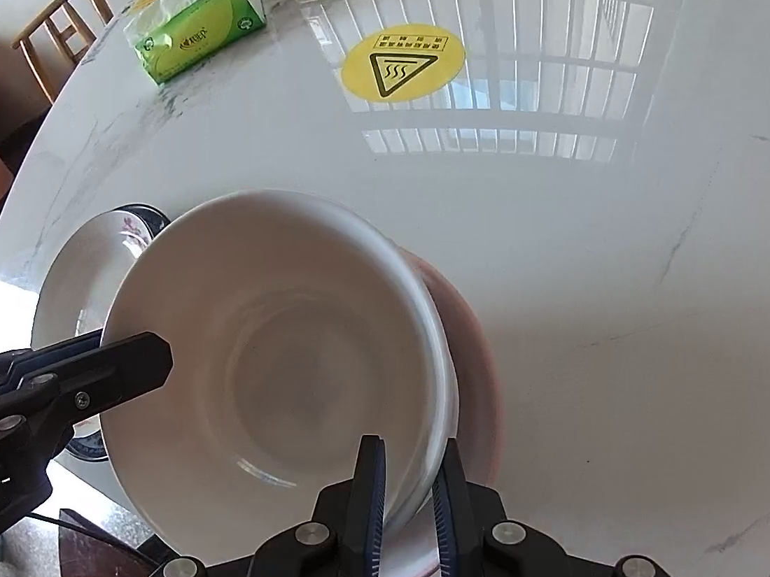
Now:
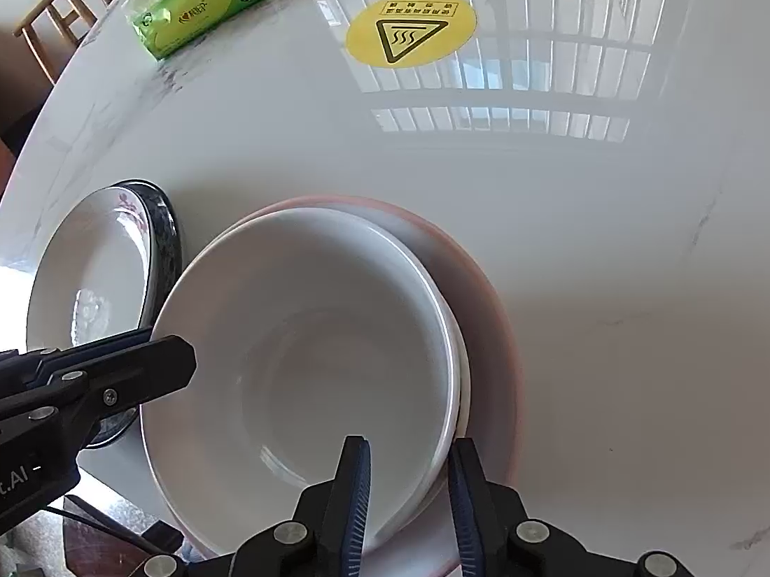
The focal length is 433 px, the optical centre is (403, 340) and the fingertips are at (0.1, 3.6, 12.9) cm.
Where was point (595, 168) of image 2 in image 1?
[580, 187]
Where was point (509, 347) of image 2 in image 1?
[486, 359]
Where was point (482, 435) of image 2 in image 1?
[467, 438]
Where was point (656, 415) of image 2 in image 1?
[634, 426]
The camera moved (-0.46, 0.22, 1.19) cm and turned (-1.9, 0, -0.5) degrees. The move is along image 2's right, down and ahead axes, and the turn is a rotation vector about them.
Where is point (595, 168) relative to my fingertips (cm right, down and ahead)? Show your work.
Same point in image 1: (580, 187)
Lens distortion: too large to triangulate
Depth ~ 21.0 cm
Right of the camera ~ 10.7 cm
Down from the camera ~ -9.6 cm
From the fingertips = (right, down, depth) - fingertips = (10.7, -9.6, 21.0) - (0.1, 3.6, 12.9) = (10.6, -13.2, 8.1) cm
Between the fingers? no
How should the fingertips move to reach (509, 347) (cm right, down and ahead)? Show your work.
Same point in image 1: (486, 359)
Lens distortion: small
Corrected for the turn = (486, 359) rotated by (1.9, 0, 0.5) degrees = (486, 345)
Shift in x = 486 - 509 = -23 px
Pixels from centre = 486 - 403 = 83 px
Depth = (focal length * move right - pixels from centre * move ahead) / shift = (433 * (-0.46) - 83 * 1.19) / (-23) = (-199.18 - 98.77) / (-23) = -297.95 / (-23) = 13.0 cm
Right of the camera = (x - centre x) * depth / focal length = (509 - 403) * 13.0 / 433 = 3.2 cm
Down from the camera = (y - centre y) * depth / focal length = (347 - 340) * 13.0 / 433 = 0.2 cm
From the fingertips = (right, down, depth) - fingertips = (3.2, 0.2, 13.0) - (0.1, 3.6, 12.9) = (3.1, -3.4, 0.1) cm
Between the fingers? no
